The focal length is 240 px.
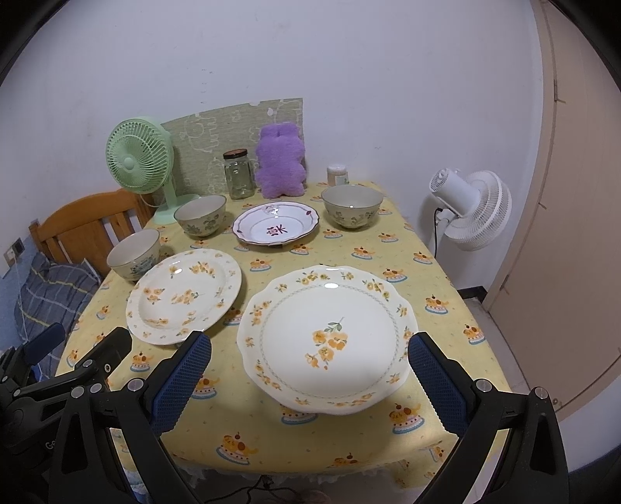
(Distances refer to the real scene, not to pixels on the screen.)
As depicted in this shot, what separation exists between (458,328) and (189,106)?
0.854 m

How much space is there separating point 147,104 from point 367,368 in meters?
0.894

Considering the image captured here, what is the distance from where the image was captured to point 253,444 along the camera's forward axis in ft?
0.618

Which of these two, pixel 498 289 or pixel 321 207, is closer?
pixel 321 207

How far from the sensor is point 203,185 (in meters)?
0.711

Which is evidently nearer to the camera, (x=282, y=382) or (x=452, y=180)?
(x=282, y=382)

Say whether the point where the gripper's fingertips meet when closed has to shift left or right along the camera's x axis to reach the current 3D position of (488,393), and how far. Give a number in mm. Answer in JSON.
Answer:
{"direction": "right", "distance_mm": 61}

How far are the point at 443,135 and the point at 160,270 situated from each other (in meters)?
0.914

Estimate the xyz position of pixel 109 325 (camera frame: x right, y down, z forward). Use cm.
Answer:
(-35.5, 10.6, 30.6)

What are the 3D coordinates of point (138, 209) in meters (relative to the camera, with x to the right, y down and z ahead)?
(-0.612, -0.202, 0.685)

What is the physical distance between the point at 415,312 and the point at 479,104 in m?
0.843

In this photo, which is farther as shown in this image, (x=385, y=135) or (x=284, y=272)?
(x=385, y=135)

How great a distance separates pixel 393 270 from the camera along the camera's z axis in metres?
0.391

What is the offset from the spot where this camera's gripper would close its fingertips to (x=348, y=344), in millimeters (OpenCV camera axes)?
(47, 60, 149)

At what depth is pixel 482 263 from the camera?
41.16 inches

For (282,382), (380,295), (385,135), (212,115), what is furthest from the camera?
(385,135)

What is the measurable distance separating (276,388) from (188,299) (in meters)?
0.221

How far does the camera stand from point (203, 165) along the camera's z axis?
670mm

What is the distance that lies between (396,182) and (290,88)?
1.544 ft

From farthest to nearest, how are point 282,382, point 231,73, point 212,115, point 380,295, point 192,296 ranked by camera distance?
point 212,115, point 231,73, point 192,296, point 380,295, point 282,382

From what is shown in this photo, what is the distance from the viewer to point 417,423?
0.633 feet

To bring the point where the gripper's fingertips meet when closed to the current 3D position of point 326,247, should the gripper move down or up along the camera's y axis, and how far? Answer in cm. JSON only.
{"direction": "up", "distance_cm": 7.2}

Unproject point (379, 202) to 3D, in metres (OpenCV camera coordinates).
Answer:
(0.140, -0.124, 0.445)

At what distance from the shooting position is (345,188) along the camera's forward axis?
1.692 feet

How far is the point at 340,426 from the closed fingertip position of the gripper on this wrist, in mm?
150

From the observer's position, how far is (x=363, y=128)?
0.639 metres

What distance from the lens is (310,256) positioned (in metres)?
0.432
